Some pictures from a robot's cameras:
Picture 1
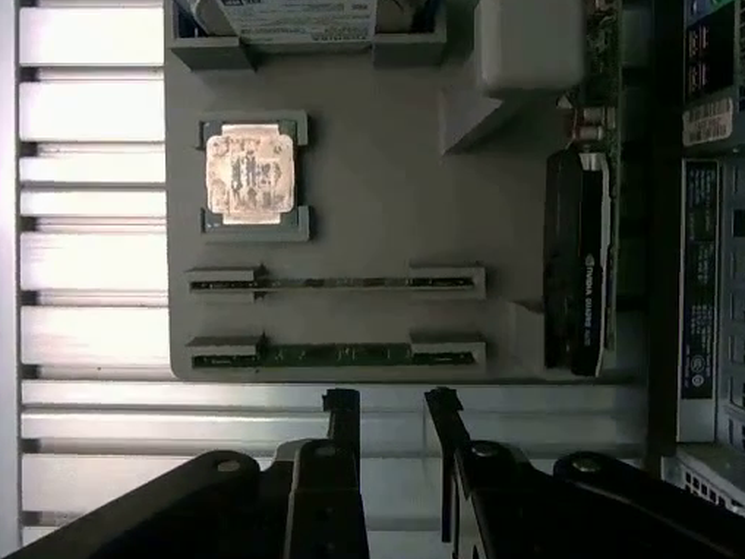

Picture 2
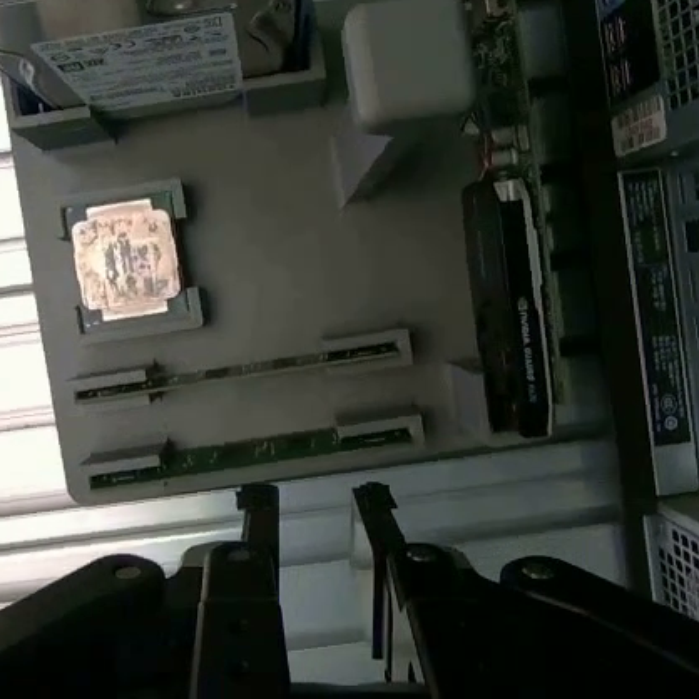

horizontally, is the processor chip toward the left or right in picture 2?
left

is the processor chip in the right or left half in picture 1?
left

